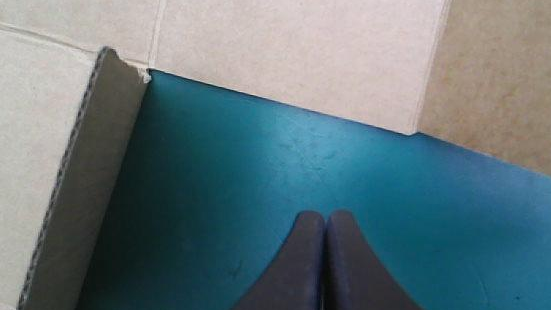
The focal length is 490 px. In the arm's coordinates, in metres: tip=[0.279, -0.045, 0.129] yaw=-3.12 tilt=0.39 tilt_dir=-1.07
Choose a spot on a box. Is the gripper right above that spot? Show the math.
Box: pixel (540, 29)
Spot straight below the gripper: (350, 205)
Error right in the image ~ 0.052 m
Error up in the image ~ 0.056 m
Image right, in the arm's axes = (cos(yaw), sin(yaw)) = (cos(-3.12), sin(-3.12)) = (-1.000, -0.022)
Image up, in the arm's axes = (-sin(yaw), cos(yaw)) = (0.022, -1.000)
Move = error right * image right + error up * image up = 0.052 * (-1.000, -0.022) + 0.056 * (0.022, -1.000) = (-0.051, -0.057) m
Target = tip + move = (0.279, -0.045) + (-0.051, -0.057) = (0.228, -0.102) m
Length of the move = sqrt((-0.051)**2 + (-0.057)**2) = 0.076 m
Lined up (within 0.02 m)? 0.076 >= 0.02, so no
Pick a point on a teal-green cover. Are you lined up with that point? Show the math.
Teal-green cover: pixel (250, 160)
Spot straight below the gripper: (350, 205)
Error right in the image ~ -0.038 m
Error up in the image ~ 0.014 m
Image right, in the arm's axes = (cos(yaw), sin(yaw)) = (cos(-3.12), sin(-3.12)) = (-1.000, -0.022)
Image up, in the arm's axes = (-sin(yaw), cos(yaw)) = (0.022, -1.000)
Move = error right * image right + error up * image up = -0.038 * (-1.000, -0.022) + 0.014 * (0.022, -1.000) = (0.038, -0.013) m
Target = tip + move = (0.279, -0.045) + (0.038, -0.013) = (0.317, -0.058) m
Length of the move = sqrt(0.038**2 + (-0.013)**2) = 0.040 m
Lined up (within 0.02 m)? 0.040 >= 0.02, so no
